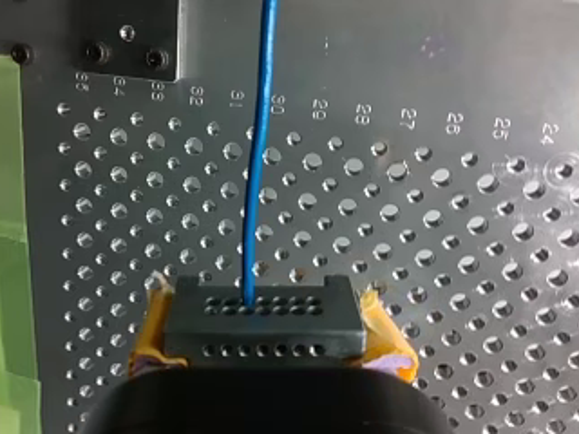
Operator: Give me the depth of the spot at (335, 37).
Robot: I'd say 9.7 in.
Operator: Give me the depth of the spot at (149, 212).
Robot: I'd say 11.3 in.
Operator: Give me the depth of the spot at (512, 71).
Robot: I'd say 9.5 in.
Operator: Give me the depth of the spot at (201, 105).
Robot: I'd say 10.4 in.
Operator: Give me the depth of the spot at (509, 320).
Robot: I'd say 10.8 in.
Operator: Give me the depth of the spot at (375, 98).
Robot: I'd say 9.9 in.
